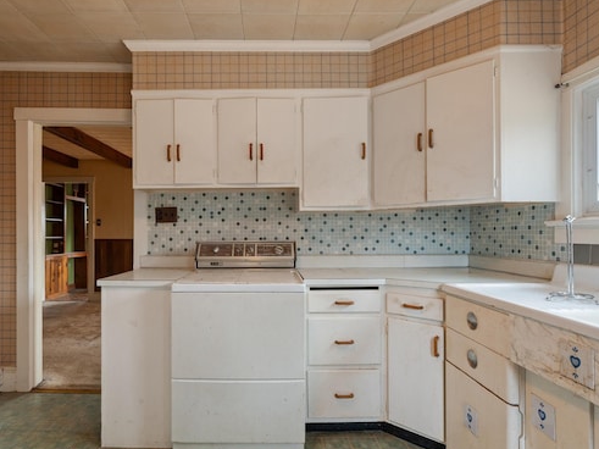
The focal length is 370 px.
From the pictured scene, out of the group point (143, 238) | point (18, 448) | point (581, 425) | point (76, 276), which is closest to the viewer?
point (581, 425)

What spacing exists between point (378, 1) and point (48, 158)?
503cm

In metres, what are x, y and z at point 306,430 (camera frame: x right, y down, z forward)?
(0.04, 1.12, 1.97)

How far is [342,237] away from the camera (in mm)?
2504

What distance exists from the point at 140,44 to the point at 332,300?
1907mm

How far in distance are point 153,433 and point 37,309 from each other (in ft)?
4.56

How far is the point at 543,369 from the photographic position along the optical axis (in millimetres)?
1163

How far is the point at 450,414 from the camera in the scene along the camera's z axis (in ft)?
5.63

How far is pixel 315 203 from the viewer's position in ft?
7.40

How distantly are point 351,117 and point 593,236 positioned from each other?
132cm

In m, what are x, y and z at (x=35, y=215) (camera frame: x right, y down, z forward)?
(-1.87, -0.06, 2.47)

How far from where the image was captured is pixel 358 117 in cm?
228

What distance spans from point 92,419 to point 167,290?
1.01 meters

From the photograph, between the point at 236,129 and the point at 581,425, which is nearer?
the point at 581,425

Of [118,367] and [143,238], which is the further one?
[143,238]

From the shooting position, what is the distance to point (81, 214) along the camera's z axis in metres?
6.76

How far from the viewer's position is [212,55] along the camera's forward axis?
7.41 feet

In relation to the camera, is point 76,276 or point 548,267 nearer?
point 548,267

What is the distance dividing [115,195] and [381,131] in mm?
5171

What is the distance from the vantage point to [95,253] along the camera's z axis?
5.90 meters

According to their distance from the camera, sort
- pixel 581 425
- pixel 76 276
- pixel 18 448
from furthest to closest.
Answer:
pixel 76 276 → pixel 18 448 → pixel 581 425

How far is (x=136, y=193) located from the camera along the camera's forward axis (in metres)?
2.36

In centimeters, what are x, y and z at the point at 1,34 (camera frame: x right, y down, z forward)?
(-178, -113, 209)
